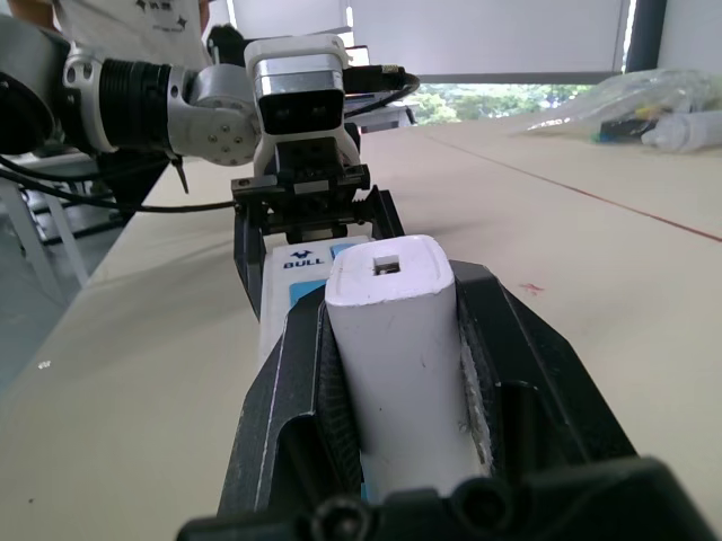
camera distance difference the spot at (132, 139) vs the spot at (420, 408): 20.8 centimetres.
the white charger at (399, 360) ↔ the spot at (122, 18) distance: 115.4 centimetres.
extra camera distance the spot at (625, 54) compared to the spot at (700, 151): 29.4 centimetres.
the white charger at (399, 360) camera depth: 7.3 centimetres.
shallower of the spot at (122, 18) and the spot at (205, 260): The spot at (205, 260).
